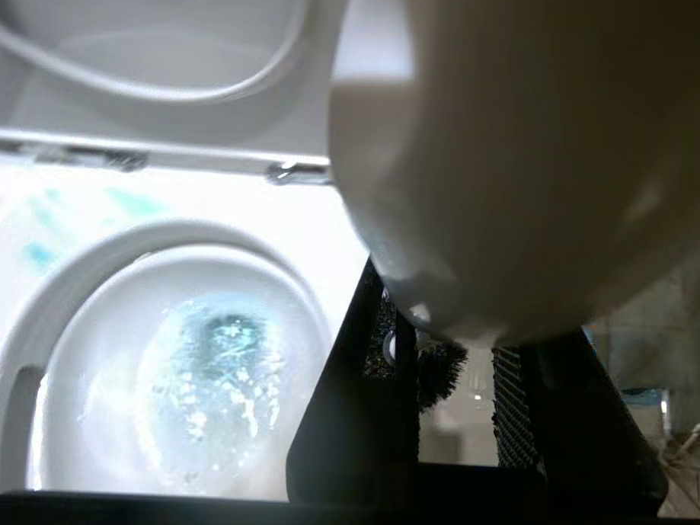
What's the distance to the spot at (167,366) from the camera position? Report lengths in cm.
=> It's about 59 cm away.
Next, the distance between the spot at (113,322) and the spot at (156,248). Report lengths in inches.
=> I'd say 4 in.
